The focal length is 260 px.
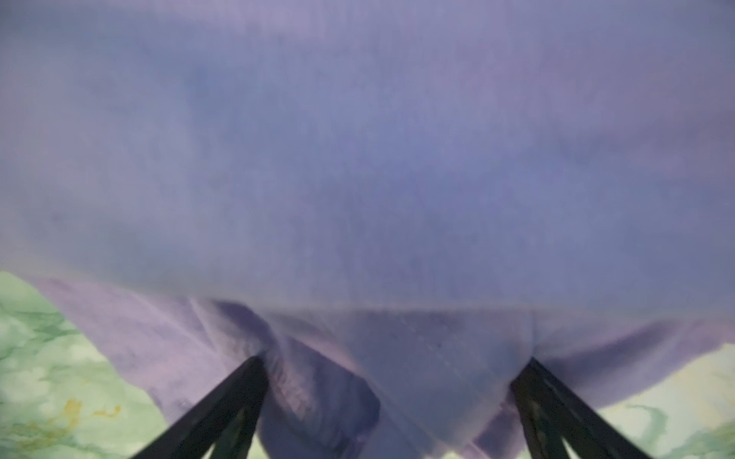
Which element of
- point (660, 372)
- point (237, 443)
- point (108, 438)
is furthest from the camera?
point (108, 438)

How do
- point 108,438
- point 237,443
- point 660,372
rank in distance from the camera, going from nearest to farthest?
point 237,443 < point 660,372 < point 108,438

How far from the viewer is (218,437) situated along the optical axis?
0.07 meters

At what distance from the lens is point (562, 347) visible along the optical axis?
0.09 m

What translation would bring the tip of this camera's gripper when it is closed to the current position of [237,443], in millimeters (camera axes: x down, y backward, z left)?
(15, 14, 46)

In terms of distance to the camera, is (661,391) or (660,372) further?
(661,391)

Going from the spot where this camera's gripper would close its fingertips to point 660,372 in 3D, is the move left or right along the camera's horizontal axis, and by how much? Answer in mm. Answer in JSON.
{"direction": "right", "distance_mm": 117}

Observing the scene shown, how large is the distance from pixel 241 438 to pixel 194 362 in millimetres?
59

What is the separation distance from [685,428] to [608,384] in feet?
0.30

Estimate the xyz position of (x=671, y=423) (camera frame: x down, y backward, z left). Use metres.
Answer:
(0.102, -0.137, -0.151)

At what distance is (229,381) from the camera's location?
79mm

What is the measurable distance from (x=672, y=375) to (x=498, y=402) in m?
0.11

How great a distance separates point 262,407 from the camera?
9.1 cm

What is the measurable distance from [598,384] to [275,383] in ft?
0.41

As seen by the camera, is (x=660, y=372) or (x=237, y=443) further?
(x=660, y=372)

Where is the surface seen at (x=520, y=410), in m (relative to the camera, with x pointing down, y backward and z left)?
(0.060, -0.087, -0.045)

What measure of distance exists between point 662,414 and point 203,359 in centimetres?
23.5

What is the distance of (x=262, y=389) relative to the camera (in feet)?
0.31

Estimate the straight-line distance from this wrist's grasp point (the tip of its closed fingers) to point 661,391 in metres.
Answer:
0.15

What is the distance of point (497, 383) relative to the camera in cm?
8.6

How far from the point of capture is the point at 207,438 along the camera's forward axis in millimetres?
67

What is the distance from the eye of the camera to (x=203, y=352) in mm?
119

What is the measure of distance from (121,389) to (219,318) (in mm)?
87

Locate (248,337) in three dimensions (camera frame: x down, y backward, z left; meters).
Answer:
(0.039, -0.092, 0.050)

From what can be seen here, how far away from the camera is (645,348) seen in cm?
10.0

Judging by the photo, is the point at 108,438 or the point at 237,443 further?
the point at 108,438
